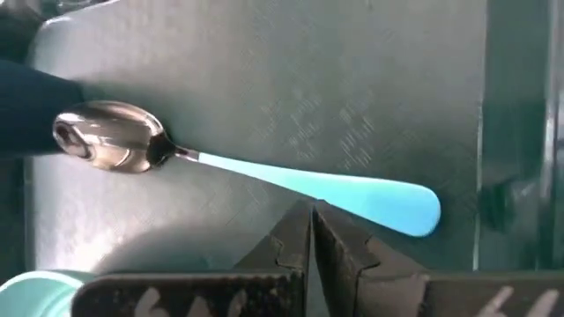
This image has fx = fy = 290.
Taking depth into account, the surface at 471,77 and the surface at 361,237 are 9.0 centimeters apart.
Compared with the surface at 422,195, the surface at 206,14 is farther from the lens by 4.5 centimeters.
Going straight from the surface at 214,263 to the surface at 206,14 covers 14.8 centimeters.
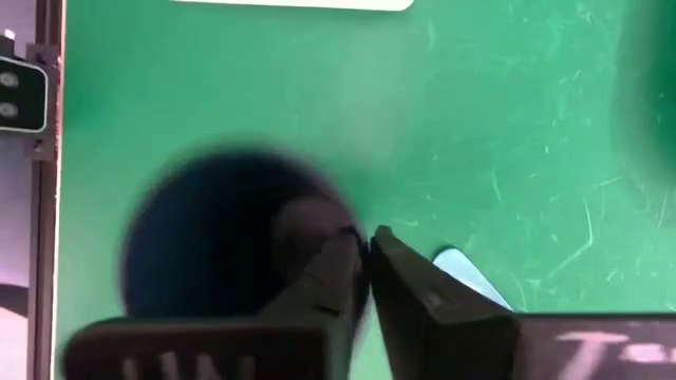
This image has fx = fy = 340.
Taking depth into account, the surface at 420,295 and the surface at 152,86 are 24.1 centimeters apart.
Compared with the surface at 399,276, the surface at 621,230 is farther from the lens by 11.4 centimeters.
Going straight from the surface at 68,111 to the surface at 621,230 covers 36.8 centimeters.
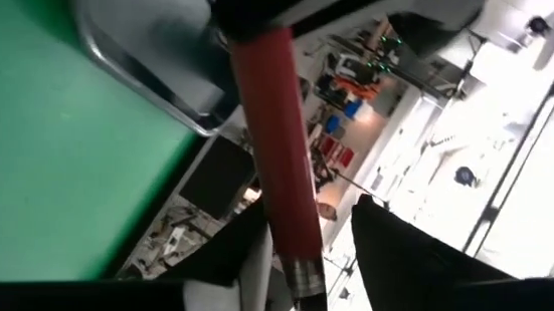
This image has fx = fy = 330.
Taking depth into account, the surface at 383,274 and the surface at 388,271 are 0.3 centimeters apart.
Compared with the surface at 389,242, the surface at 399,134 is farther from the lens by 364.1 centimeters.
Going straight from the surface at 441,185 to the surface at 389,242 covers 365.2 centimeters.
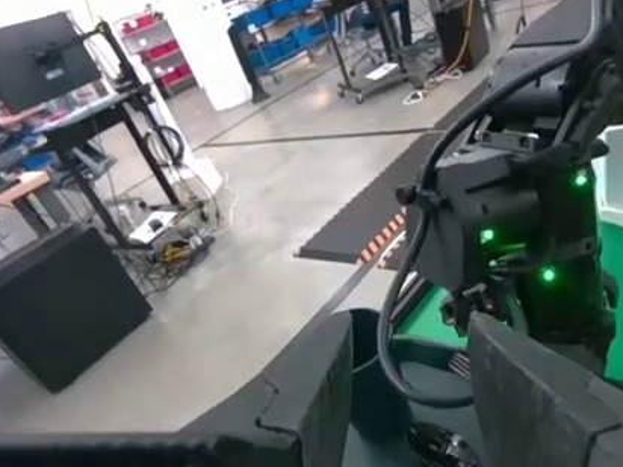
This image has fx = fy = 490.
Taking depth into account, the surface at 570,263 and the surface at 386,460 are 25.9 centimeters apart.
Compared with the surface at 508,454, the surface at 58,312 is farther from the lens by 232.5 centimeters.
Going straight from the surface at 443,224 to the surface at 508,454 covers 21.8 centimeters.
